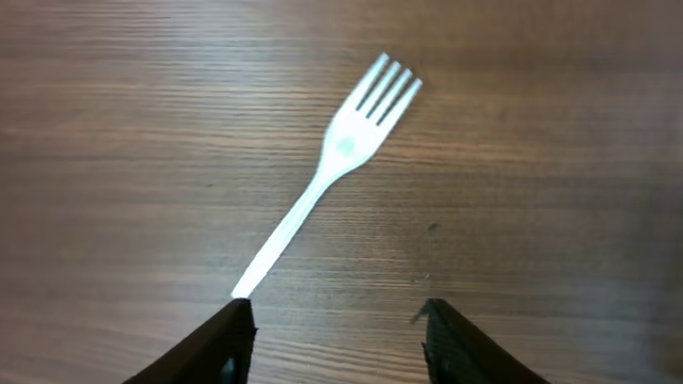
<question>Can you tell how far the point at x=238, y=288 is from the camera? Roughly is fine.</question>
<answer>Looks like 22 cm.</answer>
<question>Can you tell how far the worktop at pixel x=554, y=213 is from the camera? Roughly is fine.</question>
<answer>Looks like 18 cm.</answer>
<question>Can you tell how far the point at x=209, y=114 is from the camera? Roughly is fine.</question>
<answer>Looks like 19 cm.</answer>
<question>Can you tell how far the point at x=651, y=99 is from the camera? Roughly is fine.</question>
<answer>Looks like 16 cm.</answer>
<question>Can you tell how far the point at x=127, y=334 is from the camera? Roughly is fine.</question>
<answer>Looks like 24 cm.</answer>
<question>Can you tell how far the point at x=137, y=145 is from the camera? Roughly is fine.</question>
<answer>Looks like 20 cm.</answer>
